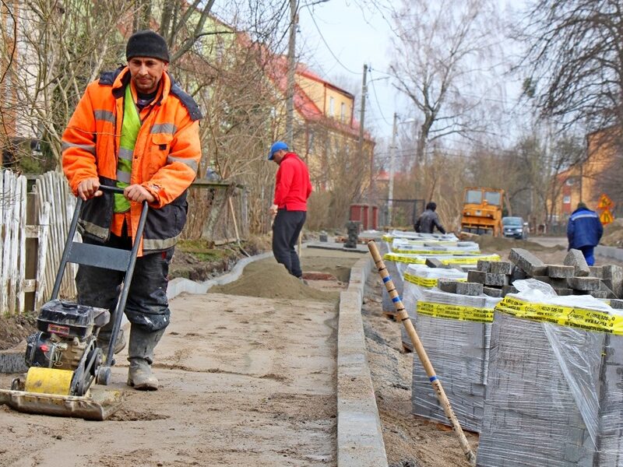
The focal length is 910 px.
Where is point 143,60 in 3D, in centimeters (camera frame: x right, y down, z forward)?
(-92, -95, 496)

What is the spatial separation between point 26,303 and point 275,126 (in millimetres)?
13808

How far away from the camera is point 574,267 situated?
6.34 metres

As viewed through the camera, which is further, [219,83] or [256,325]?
[219,83]

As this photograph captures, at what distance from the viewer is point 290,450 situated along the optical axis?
406 cm

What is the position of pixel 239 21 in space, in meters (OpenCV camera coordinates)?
(-1.07, -3.15, 13.49)

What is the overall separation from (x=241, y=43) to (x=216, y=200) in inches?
112

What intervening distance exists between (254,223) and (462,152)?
40.7 metres

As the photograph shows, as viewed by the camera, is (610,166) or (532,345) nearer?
(532,345)

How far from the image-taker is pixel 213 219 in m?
16.5

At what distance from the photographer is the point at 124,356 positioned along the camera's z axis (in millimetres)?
6513

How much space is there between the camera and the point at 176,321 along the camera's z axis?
8257 mm

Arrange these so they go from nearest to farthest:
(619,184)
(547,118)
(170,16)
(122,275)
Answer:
(122,275) < (170,16) < (547,118) < (619,184)

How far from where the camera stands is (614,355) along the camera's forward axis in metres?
4.24

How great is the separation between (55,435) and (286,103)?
690 inches

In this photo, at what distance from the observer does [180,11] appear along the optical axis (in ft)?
40.5

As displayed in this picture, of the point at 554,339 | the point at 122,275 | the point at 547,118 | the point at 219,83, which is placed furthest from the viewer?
the point at 547,118

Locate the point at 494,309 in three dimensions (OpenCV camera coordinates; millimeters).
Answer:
(993, 411, 4940)

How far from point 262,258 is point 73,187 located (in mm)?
12420

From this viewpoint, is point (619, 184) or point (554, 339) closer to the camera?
point (554, 339)

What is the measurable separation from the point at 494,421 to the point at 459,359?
1.10 metres

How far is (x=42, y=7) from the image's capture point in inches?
306

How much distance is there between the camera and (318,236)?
106ft
